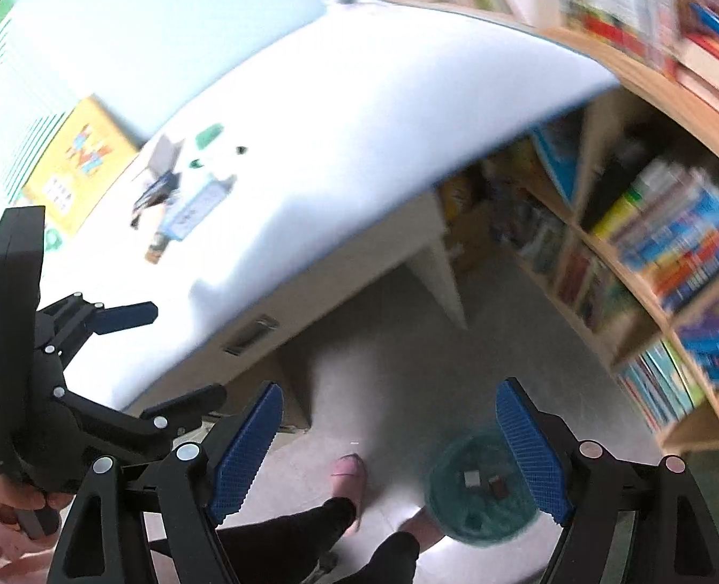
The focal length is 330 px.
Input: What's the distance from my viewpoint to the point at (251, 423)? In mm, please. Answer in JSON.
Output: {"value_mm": 87}
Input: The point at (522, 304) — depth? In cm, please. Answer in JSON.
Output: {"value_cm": 88.5}
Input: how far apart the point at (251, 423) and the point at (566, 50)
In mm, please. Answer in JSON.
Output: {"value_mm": 452}
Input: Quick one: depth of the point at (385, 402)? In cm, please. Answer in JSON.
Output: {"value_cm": 92.6}
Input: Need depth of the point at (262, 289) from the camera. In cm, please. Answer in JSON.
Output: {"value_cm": 25.0}
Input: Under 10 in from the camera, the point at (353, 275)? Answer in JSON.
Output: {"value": false}
